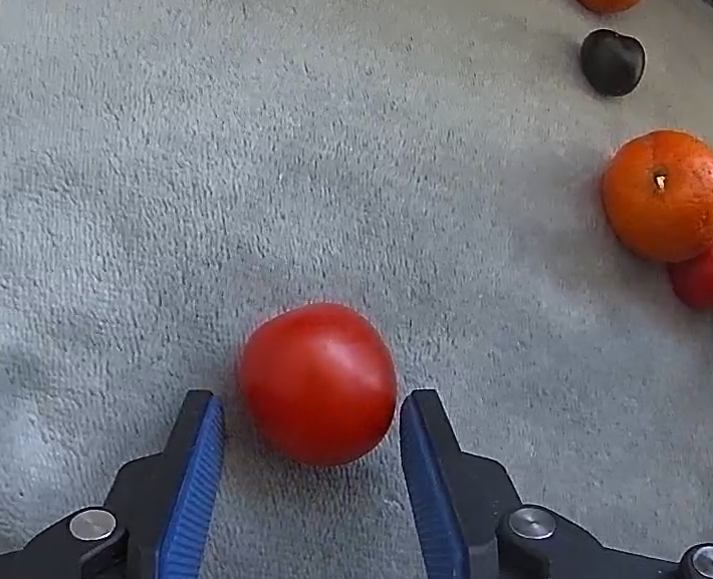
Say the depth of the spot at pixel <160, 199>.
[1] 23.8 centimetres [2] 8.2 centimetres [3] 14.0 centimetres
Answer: [3] 14.0 centimetres
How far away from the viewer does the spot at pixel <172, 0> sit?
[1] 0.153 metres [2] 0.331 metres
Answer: [1] 0.153 metres
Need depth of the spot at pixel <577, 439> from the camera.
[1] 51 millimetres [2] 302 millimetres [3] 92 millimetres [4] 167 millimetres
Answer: [4] 167 millimetres
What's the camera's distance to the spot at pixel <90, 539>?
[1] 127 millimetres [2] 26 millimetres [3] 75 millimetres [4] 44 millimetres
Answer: [3] 75 millimetres
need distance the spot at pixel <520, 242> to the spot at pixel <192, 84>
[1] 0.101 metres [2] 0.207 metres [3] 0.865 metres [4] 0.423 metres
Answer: [1] 0.101 metres
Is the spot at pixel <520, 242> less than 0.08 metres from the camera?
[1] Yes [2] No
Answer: [2] No
